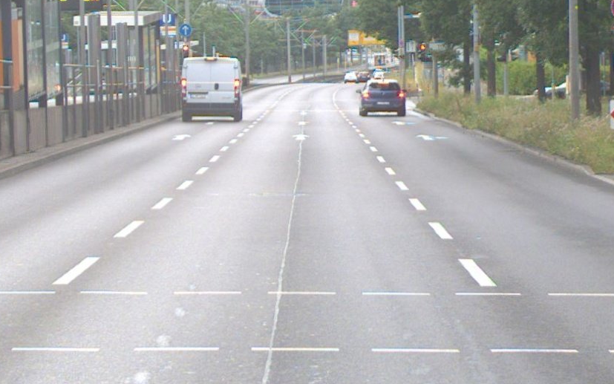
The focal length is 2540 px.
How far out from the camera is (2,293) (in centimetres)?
1896

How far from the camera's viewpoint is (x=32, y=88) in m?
47.2

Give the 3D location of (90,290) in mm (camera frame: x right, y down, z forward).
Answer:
(-1625, 729, 19099)

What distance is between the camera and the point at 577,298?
18801 mm

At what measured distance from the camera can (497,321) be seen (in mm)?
16927

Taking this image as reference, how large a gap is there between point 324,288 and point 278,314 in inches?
77.3

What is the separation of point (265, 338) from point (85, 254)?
7896 millimetres

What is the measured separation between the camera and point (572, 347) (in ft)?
50.0

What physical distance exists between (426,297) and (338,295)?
752 millimetres

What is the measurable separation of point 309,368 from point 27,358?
1.68m

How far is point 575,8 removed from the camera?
55349 mm

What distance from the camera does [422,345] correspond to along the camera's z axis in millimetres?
15681

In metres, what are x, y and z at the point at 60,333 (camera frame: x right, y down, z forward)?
(-1.55, 0.88, 15.99)

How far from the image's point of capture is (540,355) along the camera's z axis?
1489 centimetres

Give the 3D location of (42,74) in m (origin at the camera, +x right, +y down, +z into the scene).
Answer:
(-5.12, -2.26, 49.27)

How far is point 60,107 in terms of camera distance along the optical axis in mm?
52485
